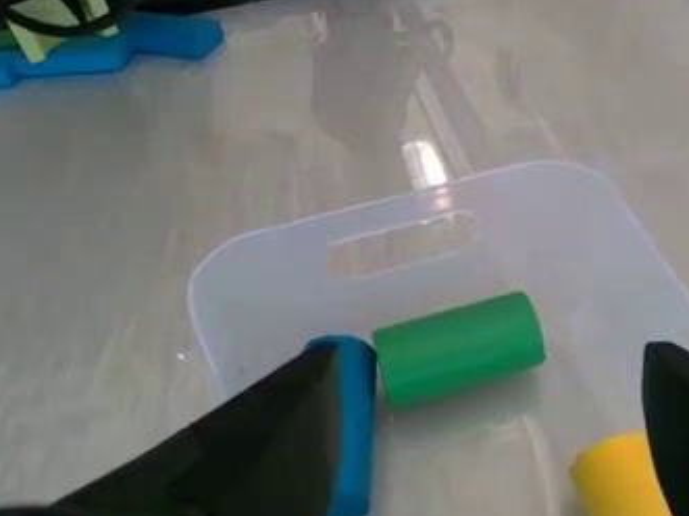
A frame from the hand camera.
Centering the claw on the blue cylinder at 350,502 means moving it 3 cm to the left and 9 cm down.
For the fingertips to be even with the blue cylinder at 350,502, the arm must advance 8 cm.
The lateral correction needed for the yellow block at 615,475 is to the right.
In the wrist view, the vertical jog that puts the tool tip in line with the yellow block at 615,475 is 8 cm down.
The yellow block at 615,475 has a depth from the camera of 21 cm.
